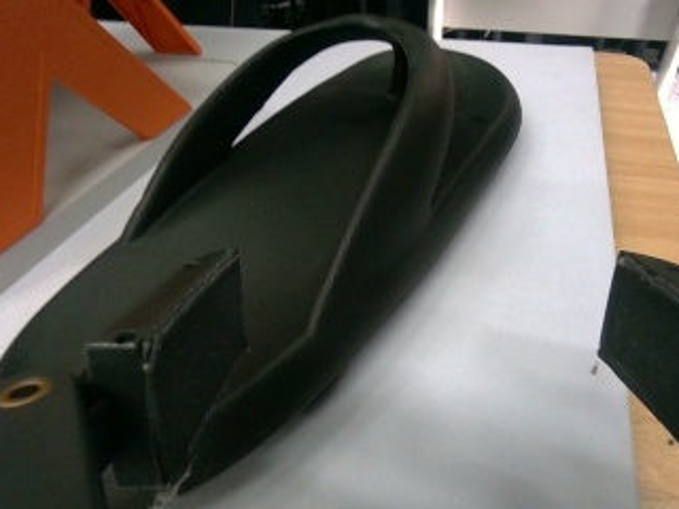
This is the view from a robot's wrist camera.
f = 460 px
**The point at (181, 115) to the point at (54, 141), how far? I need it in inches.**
2.7 in

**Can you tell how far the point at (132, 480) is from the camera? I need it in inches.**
2.7 in

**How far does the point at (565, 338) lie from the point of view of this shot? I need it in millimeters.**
147 mm

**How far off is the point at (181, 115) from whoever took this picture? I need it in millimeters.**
260 mm

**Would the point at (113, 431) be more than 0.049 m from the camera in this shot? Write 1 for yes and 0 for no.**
1

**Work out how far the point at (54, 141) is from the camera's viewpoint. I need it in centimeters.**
25.9 cm

